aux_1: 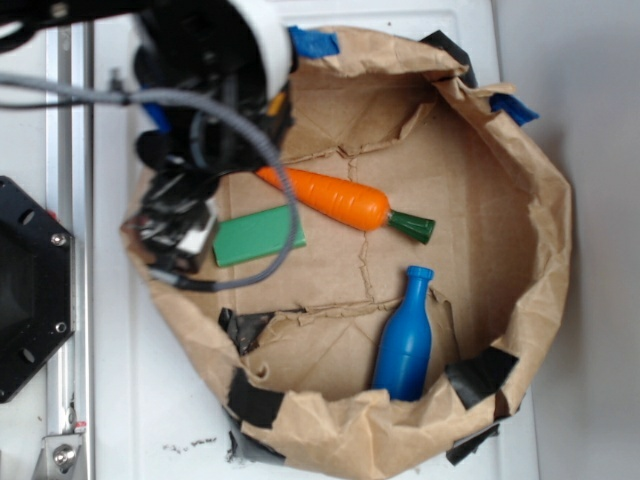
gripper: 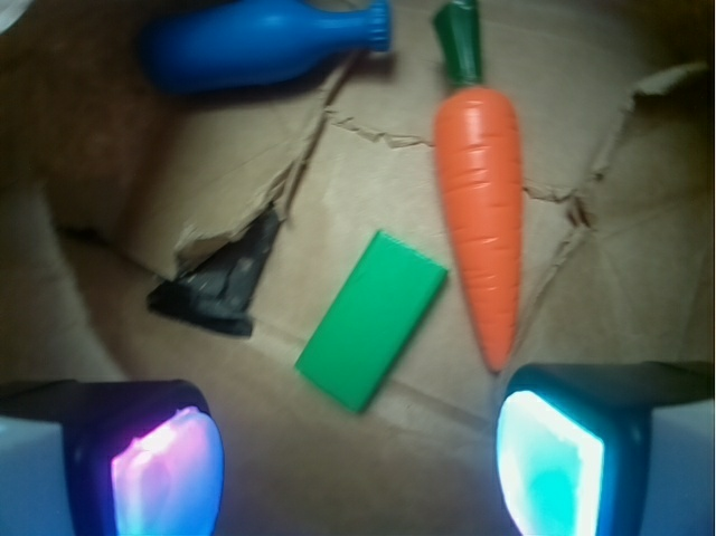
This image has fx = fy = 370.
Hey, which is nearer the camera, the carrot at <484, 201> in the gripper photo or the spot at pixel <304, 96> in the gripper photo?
The carrot at <484, 201> in the gripper photo.

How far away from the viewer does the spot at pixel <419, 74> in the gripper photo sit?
149 mm.

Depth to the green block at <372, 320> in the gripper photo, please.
129 mm.

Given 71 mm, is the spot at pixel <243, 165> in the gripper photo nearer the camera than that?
No.

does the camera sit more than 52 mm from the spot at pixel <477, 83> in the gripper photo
Yes.

